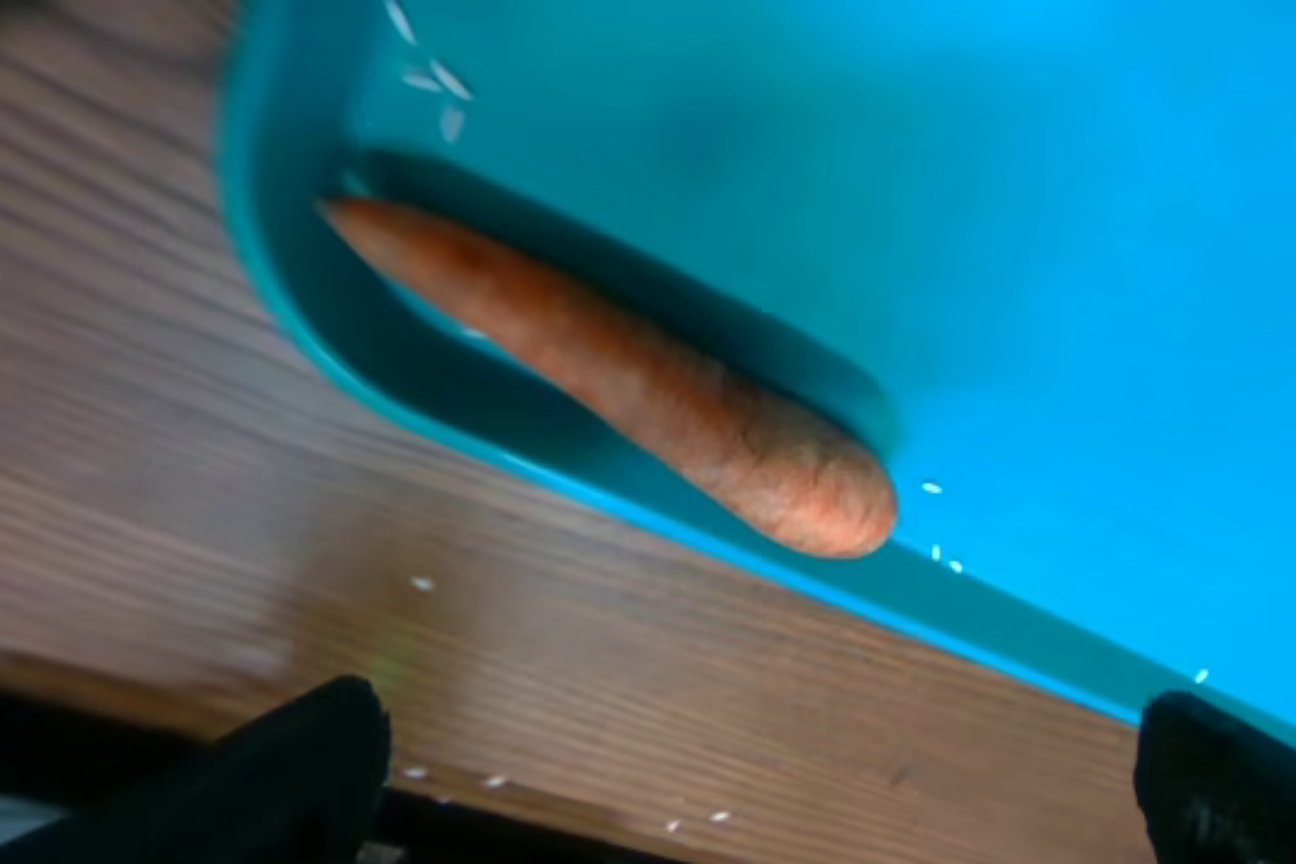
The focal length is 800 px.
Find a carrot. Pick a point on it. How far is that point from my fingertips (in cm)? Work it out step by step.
Where the fingertips would meet: pixel (757, 722), depth ≈ 9.5 cm
Carrot: pixel (743, 440), depth ≈ 16.0 cm
Ahead = object depth - fingertip depth = 16.0 - 9.5 = 6.5 cm
Right of the fingertips ≈ -0.4 cm
Down from the fingertips ≈ -3.4 cm
Straight-line distance = √(ahead² + right² + down²) = √(6.5² + (-0.4)² + (-3.4)²) = 7.3 cm
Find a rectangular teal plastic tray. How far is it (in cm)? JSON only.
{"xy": [1111, 240], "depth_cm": 16.3}
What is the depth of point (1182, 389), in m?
0.189
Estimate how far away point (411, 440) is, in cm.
18.3
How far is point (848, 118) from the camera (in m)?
0.144
